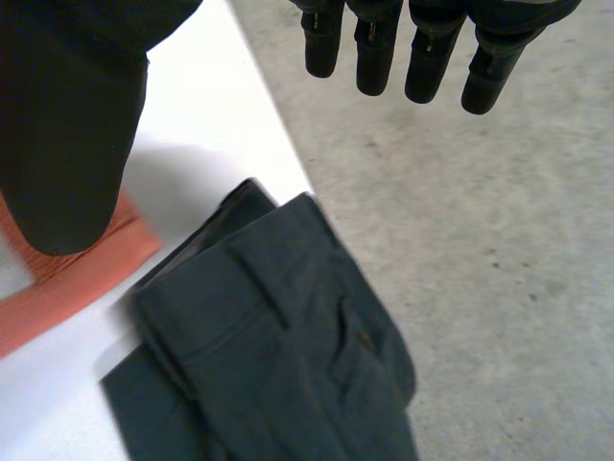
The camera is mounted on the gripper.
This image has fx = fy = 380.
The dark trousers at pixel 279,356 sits 174 millimeters from the camera.
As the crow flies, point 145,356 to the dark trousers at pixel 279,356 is 63 millimeters.
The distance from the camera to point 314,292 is 241 millimeters.
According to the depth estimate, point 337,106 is 529 millimeters from the camera.
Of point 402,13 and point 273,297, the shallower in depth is point 273,297.
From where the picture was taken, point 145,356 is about 176 millimeters away.
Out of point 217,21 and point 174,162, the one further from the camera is point 217,21.
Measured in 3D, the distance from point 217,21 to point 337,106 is 187 millimeters.
